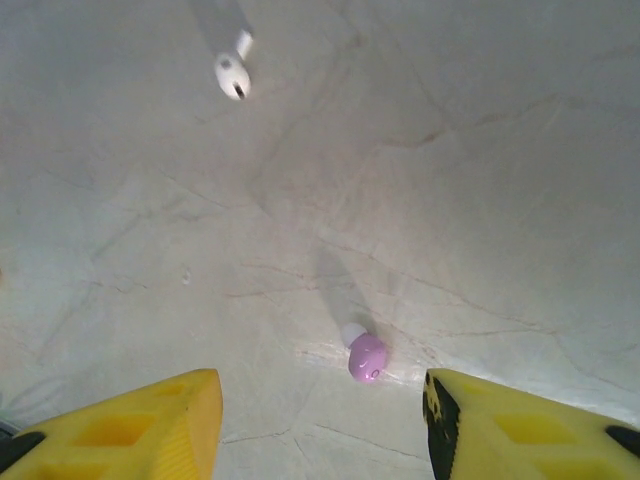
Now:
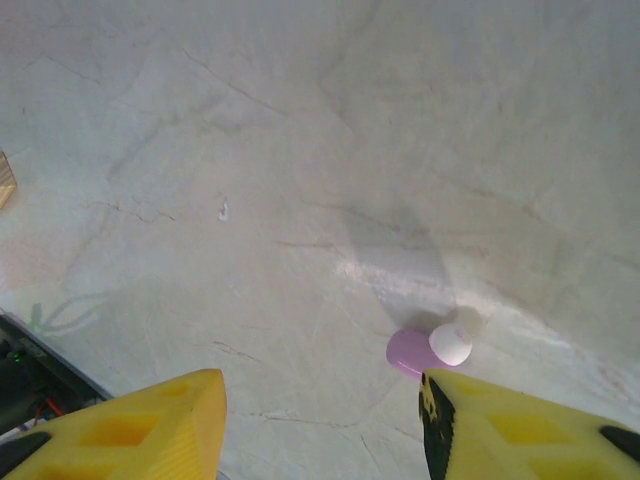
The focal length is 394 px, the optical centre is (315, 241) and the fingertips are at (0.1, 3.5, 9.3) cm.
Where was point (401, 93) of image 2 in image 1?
[296, 193]
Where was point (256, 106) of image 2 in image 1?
[208, 203]
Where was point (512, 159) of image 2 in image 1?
[358, 228]
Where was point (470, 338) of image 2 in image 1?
[351, 343]
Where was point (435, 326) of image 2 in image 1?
[331, 338]
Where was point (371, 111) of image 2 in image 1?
[280, 204]
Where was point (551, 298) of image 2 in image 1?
[391, 308]
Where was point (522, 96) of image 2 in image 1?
[357, 194]
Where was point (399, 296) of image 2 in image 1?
[307, 322]
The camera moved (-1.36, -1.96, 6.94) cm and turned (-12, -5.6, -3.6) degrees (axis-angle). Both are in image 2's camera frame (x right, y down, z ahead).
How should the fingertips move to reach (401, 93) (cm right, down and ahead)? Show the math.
In image 1: (296, 193)
Lens distortion: small
With the camera's turn undone = (296, 193) rotated by (12, 5.6, 3.6) degrees = (341, 106)
Parallax in x = 341 - 401 = -60 px
Pixels from centre = 341 - 315 = 26 px
Depth = (focal length * move right - pixels from centre * move ahead) / parallax = (394 * (-1.36) - 26 * 6.94) / (-60) = (-535.84 - 180.44) / (-60) = -716.28 / (-60) = 11.9 cm
Right of the camera = (x - centre x) * depth / focal length = (401 - 315) * 11.9 / 394 = 2.6 cm
Down from the camera = (y - centre y) * depth / focal length = (93 - 241) * 11.9 / 394 = -4.5 cm
From the fingertips = (right, down, depth) - fingertips = (2.6, -4.5, 11.9) - (0.1, 3.5, 9.3) = (2.5, -8.0, 2.6) cm
Between the fingers? no
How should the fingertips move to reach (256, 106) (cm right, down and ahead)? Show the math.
In image 1: (208, 203)
Lens distortion: small
With the camera's turn undone = (208, 203) rotated by (12, 5.6, 3.6) degrees = (250, 113)
Parallax in y = 113 - 106 = 7 px, too small to triangulate
Depth by eye ~ 14.8 cm
Right of the camera = (x - centre x) * depth / focal length = (256 - 315) * 14.8 / 394 = -2.2 cm
Down from the camera = (y - centre y) * depth / focal length = (106 - 241) * 14.8 / 394 = -5.1 cm
From the fingertips = (right, down, depth) - fingertips = (-2.2, -5.1, 14.8) - (0.1, 3.5, 9.3) = (-2.3, -8.6, 5.5) cm
Between the fingers? no
